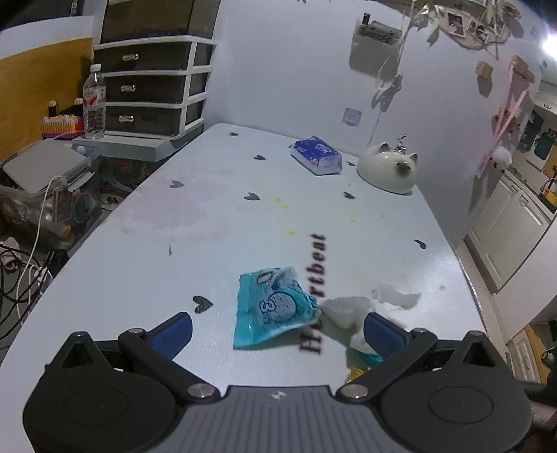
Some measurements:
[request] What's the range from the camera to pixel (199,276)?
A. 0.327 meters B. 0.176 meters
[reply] A
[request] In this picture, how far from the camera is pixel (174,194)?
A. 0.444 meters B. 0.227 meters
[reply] A
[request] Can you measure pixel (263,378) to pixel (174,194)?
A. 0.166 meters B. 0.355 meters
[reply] B
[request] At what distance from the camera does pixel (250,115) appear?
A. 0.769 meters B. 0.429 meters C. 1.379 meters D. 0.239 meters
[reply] A
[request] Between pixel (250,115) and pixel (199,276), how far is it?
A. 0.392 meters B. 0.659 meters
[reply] B
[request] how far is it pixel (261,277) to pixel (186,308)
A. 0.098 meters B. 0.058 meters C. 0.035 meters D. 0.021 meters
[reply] A
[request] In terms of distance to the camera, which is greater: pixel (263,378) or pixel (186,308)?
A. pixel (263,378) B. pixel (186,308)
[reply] B
